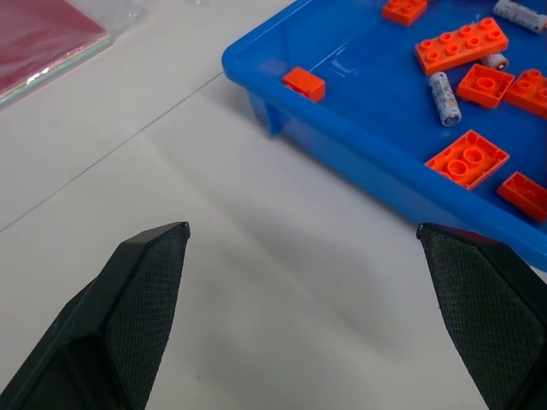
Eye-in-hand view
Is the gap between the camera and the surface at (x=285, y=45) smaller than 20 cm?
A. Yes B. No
B.

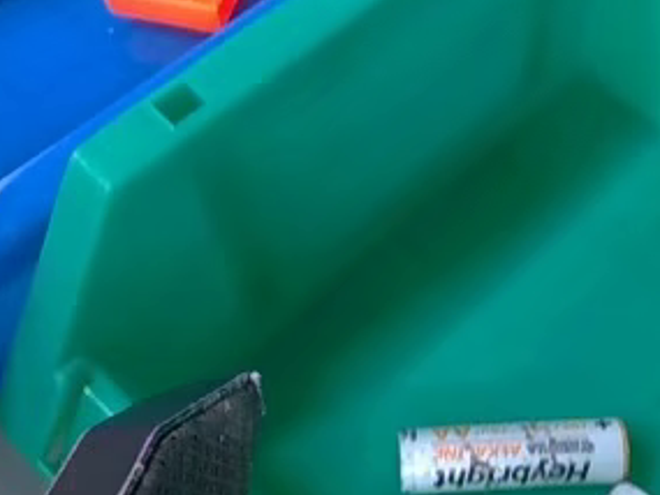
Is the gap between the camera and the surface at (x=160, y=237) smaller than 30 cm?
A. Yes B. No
A.

